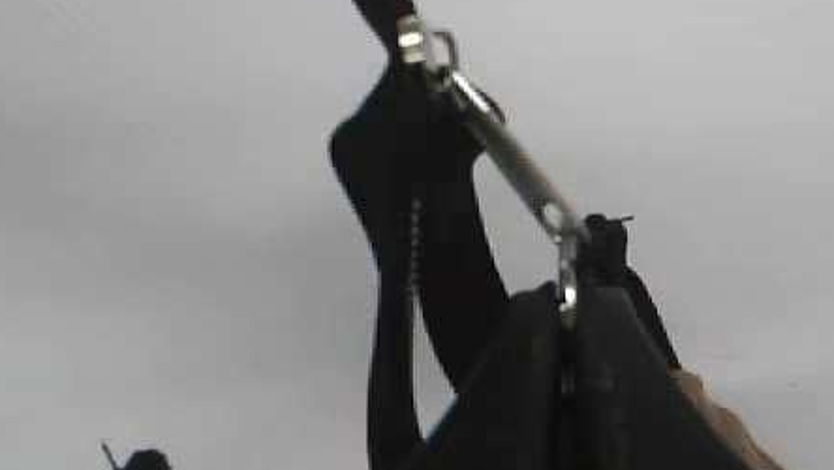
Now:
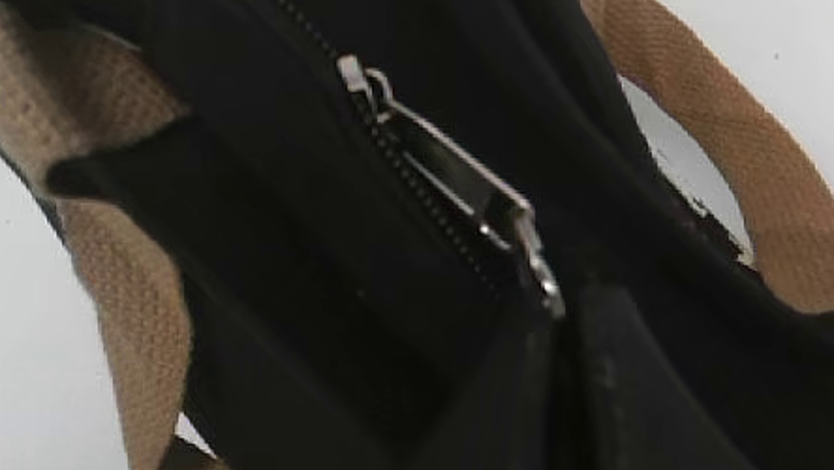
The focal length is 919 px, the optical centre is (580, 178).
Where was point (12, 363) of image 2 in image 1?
out of view
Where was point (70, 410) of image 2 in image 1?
out of view
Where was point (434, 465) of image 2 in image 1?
on the gripper
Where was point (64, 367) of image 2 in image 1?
out of view
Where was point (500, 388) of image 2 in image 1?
on the gripper
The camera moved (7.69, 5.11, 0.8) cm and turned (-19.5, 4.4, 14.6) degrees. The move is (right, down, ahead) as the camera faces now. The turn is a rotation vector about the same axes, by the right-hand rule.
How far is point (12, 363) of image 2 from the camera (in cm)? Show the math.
In image 1: out of view, so can't triangulate
Depth: about 31.7 cm
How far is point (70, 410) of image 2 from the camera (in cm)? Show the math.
In image 1: out of view, so can't triangulate
Depth: about 31.3 cm
